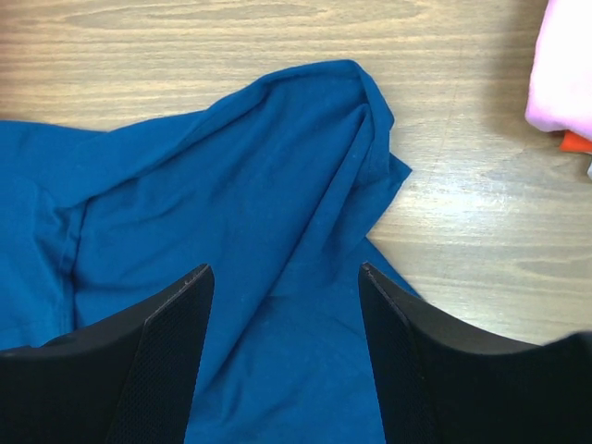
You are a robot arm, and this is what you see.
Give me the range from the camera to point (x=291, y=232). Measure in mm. About 259 millimeters from the camera.
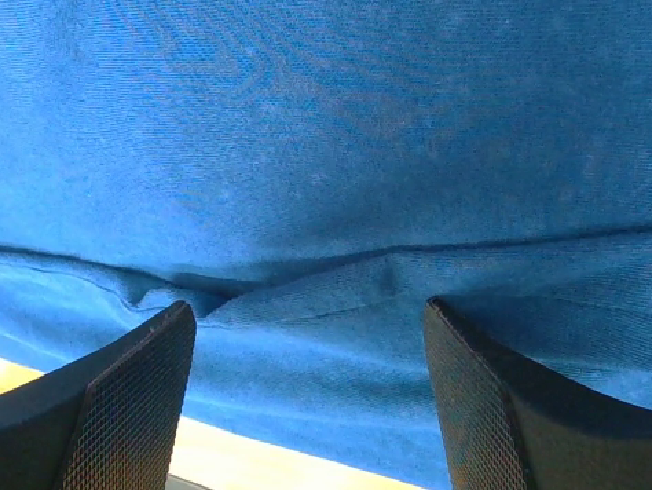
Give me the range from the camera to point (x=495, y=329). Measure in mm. About 138 millimeters from the camera.
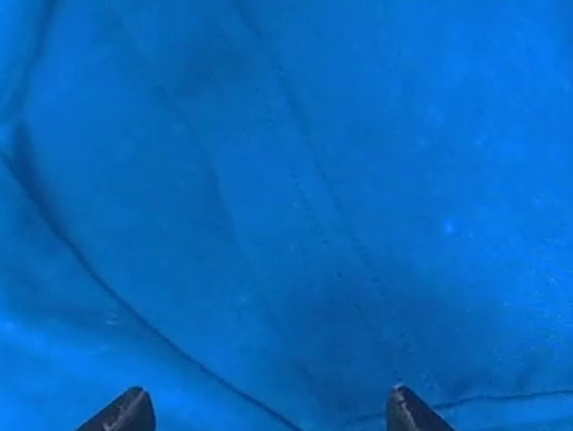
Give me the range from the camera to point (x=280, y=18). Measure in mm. About 164 millimeters from the camera.
